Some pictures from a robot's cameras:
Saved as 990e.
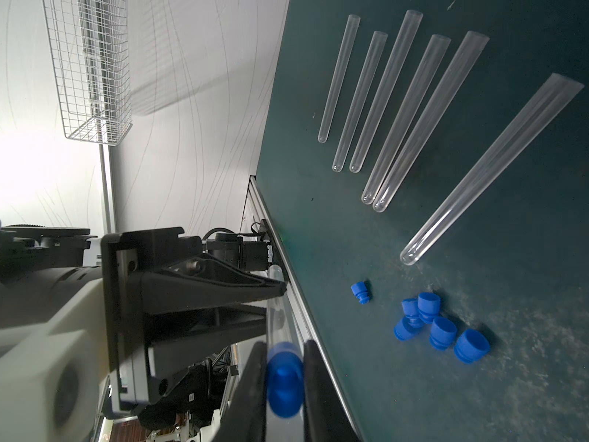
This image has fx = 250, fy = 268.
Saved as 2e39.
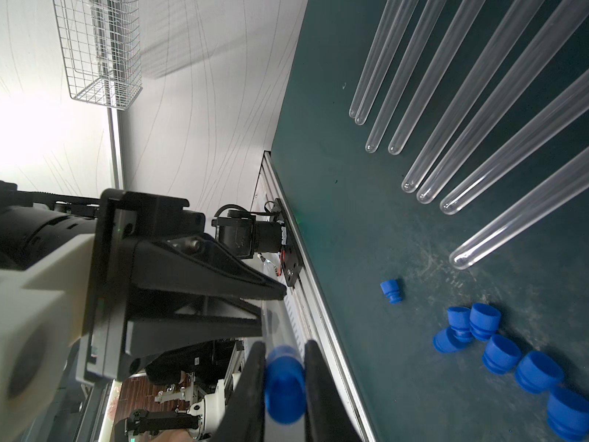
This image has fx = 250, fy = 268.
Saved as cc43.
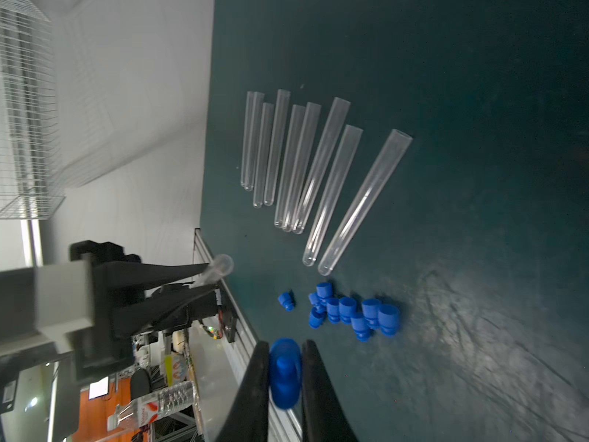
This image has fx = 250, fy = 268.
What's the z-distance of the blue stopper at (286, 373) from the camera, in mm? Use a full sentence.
From where the picture was taken, the blue stopper at (286, 373) is about 84 mm away.
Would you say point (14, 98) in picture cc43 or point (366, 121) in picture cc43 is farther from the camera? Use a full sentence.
Between point (366, 121) in picture cc43 and point (14, 98) in picture cc43, the one that lies farther from the camera is point (14, 98) in picture cc43.
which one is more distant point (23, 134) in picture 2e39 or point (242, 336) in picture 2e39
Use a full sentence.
Of point (23, 134) in picture 2e39 and point (242, 336) in picture 2e39, the one farther from the camera is point (23, 134) in picture 2e39.
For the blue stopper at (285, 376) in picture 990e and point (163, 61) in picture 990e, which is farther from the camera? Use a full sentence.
Of the blue stopper at (285, 376) in picture 990e and point (163, 61) in picture 990e, the more distant from the viewpoint is point (163, 61) in picture 990e.
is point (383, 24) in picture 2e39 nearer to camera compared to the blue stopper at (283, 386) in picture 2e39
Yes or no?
no
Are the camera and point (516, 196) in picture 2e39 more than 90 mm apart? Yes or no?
yes
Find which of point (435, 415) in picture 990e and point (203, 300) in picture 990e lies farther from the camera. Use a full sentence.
Of point (435, 415) in picture 990e and point (203, 300) in picture 990e, the more distant from the viewpoint is point (435, 415) in picture 990e.
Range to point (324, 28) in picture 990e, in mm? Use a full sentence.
Point (324, 28) in picture 990e lies at roughly 407 mm from the camera.
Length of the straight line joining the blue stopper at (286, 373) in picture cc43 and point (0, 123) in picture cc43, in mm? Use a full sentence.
The straight-line distance between the blue stopper at (286, 373) in picture cc43 and point (0, 123) in picture cc43 is 770 mm.
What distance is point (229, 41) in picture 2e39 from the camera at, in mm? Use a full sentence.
Point (229, 41) in picture 2e39 is at a depth of 544 mm.
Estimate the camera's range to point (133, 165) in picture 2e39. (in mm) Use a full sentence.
The distance from the camera to point (133, 165) in picture 2e39 is 647 mm.
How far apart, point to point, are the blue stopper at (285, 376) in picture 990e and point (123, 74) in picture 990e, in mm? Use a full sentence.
The blue stopper at (285, 376) in picture 990e and point (123, 74) in picture 990e are 692 mm apart.
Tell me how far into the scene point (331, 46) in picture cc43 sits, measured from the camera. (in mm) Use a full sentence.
Point (331, 46) in picture cc43 has a depth from the camera of 274 mm.
